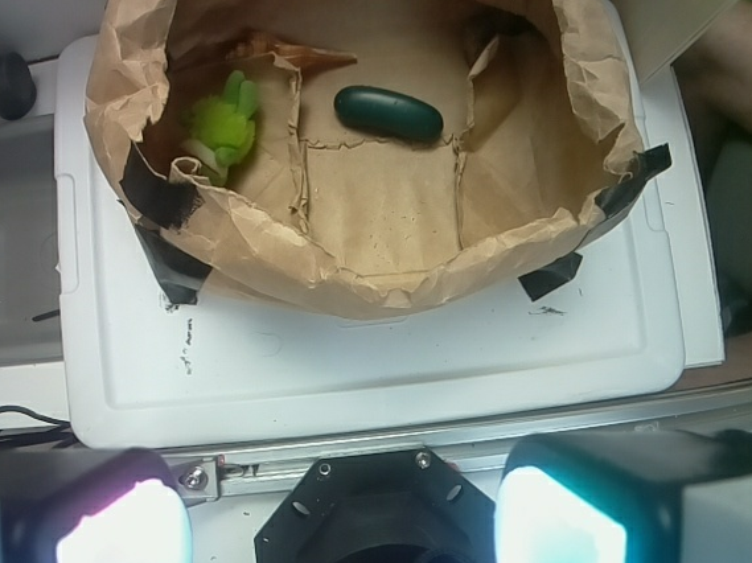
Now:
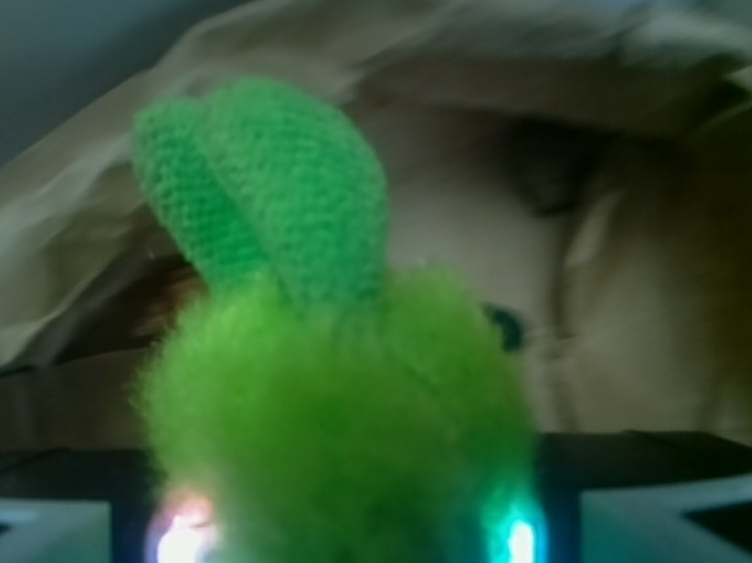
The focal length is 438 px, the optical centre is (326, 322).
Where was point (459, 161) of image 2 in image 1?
[436, 30]
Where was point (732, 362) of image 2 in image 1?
[564, 178]
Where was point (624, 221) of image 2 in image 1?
[521, 85]
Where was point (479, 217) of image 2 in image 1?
[438, 63]
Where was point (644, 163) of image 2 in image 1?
[538, 50]
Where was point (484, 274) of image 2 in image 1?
[430, 94]
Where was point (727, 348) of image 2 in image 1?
[563, 170]
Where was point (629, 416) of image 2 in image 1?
[492, 200]
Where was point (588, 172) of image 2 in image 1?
[498, 39]
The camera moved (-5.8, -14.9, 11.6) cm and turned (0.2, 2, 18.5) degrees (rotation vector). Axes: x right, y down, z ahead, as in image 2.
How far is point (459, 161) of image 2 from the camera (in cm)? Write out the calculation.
In image 1: (436, 30)
Lens distortion: too large to triangulate
Estimated depth ≈ 18.0 cm
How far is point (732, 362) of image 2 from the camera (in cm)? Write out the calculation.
In image 1: (564, 178)
Lens distortion: too large to triangulate
Estimated depth ≈ 16.0 cm
